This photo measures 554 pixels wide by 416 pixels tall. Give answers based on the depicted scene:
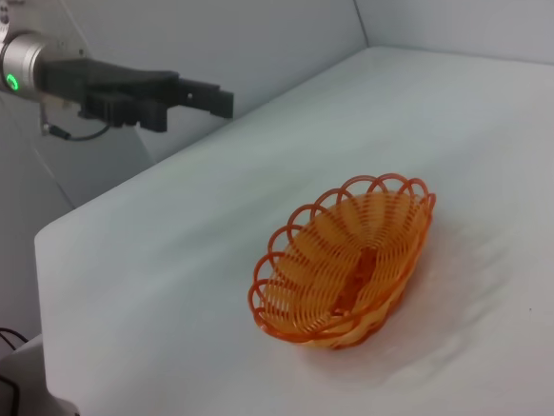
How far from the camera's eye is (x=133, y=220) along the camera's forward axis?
0.714 m

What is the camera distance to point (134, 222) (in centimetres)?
70.7

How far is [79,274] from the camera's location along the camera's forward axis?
0.644 m

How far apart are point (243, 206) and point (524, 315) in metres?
0.338

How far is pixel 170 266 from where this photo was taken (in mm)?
569

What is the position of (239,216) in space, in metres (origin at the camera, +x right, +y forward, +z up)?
(-0.039, 0.602, -0.009)

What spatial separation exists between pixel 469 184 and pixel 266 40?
53.7 centimetres

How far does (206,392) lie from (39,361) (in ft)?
2.567

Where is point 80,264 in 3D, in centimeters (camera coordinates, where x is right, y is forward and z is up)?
(-22.6, 66.6, -6.5)

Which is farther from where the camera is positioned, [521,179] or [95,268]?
[95,268]

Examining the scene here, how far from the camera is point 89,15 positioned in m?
0.818

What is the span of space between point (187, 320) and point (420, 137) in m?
0.297

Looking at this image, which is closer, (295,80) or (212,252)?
(212,252)

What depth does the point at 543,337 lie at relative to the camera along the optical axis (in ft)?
1.069

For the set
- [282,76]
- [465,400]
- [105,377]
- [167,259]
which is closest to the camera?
[465,400]

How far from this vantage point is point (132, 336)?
48.9 centimetres

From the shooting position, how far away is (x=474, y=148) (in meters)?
0.525
